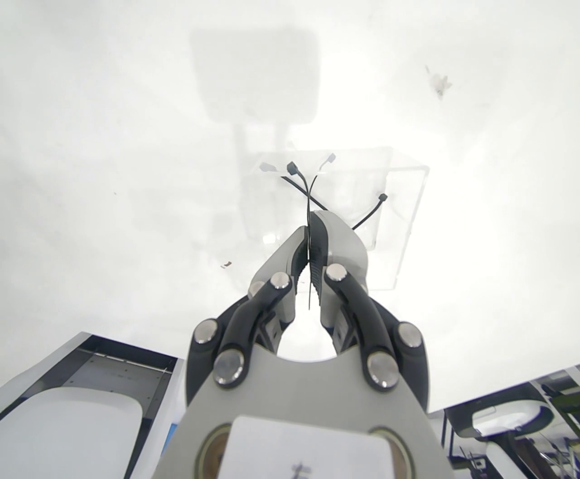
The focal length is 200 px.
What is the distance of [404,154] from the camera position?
0.451 ft

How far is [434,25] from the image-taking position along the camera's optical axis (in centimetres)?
10.3

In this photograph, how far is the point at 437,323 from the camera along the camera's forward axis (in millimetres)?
245

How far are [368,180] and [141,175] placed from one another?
0.16 m

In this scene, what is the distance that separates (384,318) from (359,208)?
0.320ft

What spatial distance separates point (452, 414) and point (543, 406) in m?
0.60

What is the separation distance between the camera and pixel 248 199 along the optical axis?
0.15 meters

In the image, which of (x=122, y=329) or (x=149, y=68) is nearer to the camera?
(x=149, y=68)

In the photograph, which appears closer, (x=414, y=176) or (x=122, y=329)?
(x=414, y=176)

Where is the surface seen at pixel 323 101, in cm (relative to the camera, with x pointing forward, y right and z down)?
(12.0, 0.9, -7.3)

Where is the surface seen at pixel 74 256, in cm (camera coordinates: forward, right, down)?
(18.0, -20.8, 2.9)

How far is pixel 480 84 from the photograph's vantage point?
117 millimetres

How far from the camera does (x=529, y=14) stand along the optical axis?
0.332ft

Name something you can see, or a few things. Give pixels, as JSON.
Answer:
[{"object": "clear tray", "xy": [407, 224]}, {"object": "black zip tie", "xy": [291, 168]}]

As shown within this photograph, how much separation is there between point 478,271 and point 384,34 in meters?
0.21

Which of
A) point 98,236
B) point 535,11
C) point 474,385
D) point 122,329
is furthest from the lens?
point 474,385

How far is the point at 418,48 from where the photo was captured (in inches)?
4.27

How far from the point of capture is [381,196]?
151mm
